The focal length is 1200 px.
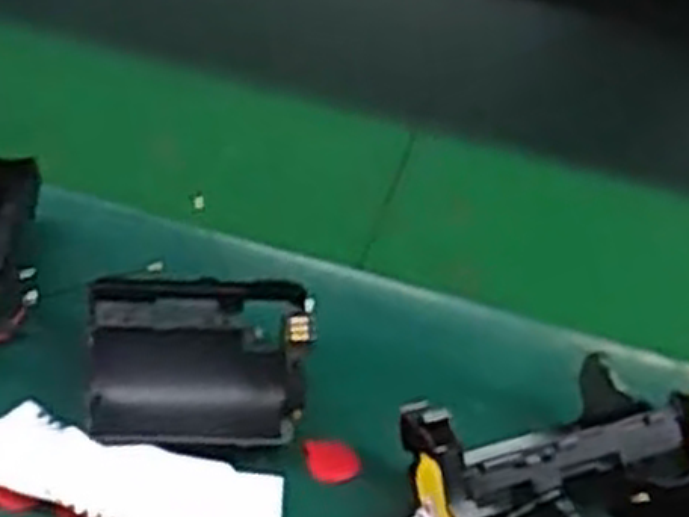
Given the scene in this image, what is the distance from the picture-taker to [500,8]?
25.95 inches

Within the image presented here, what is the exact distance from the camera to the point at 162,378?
387 mm

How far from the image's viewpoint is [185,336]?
39.2 cm

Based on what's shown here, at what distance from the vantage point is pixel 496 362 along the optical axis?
0.416 meters

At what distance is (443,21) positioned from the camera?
66.4 cm

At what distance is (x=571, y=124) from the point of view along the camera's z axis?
26.17 inches

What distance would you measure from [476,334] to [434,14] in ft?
0.963

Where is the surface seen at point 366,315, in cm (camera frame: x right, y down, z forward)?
(0.8, 2.0, 42.4)

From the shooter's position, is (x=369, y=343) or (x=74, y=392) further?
(x=369, y=343)

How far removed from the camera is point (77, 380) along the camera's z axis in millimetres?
384

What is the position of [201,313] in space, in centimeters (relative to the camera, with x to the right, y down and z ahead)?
(-4.7, 1.8, 39.4)

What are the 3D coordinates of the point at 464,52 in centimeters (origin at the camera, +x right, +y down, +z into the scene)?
(6.6, -11.4, 66.6)

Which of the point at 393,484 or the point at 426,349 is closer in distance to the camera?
the point at 393,484

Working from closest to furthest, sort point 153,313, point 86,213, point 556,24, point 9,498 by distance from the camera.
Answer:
point 9,498 → point 153,313 → point 86,213 → point 556,24

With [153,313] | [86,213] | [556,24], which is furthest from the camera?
[556,24]

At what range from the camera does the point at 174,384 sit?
38.7 cm

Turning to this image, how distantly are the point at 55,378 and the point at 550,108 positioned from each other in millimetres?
369

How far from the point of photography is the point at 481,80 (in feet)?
2.190

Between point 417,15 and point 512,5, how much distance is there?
0.170ft

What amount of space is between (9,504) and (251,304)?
0.327 feet

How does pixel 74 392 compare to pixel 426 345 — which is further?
pixel 426 345

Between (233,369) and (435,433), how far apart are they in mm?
76

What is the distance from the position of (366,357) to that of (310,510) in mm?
64
